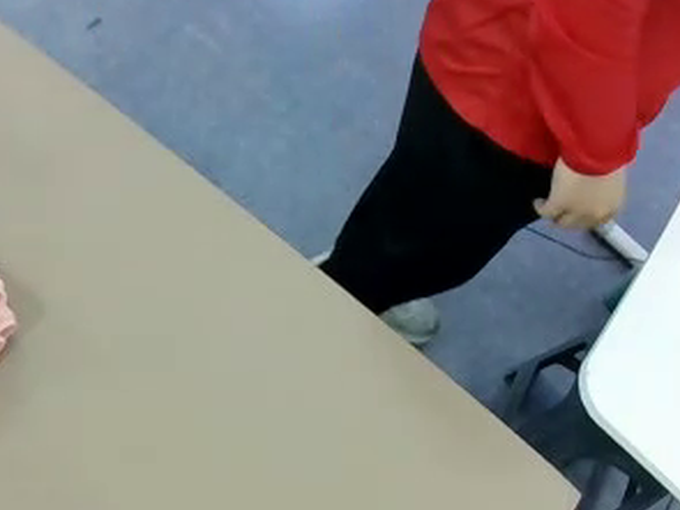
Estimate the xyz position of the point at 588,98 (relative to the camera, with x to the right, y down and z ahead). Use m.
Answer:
(0.222, -0.143, 0.716)

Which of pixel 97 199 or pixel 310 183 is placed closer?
pixel 97 199

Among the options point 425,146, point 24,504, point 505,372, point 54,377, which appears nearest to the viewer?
point 24,504

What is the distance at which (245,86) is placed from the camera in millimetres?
2018

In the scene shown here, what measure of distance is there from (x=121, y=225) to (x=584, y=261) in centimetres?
159.3

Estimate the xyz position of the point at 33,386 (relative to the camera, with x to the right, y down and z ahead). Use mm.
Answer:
(-261, 109, 672)

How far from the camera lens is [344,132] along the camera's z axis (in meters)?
2.03

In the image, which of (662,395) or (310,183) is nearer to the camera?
(662,395)

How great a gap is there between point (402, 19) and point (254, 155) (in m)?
0.68

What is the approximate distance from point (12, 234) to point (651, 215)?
1896 mm

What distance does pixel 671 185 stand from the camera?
231.4cm

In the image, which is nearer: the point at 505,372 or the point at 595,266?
the point at 505,372

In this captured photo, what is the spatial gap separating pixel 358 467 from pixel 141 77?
4.805ft

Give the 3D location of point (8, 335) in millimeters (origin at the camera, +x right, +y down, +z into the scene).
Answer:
(-284, 65, 674)

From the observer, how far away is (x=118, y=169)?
2.619 ft

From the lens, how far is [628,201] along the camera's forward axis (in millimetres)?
2219

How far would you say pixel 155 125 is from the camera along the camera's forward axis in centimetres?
189.1

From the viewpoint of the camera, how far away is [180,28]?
2057 mm

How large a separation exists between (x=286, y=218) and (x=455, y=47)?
1.03 meters

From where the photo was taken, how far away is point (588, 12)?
0.67 meters

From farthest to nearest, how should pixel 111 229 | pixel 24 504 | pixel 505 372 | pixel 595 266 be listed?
pixel 595 266 → pixel 505 372 → pixel 111 229 → pixel 24 504

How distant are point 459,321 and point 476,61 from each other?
1.12 m

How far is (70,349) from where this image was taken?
2.285 feet
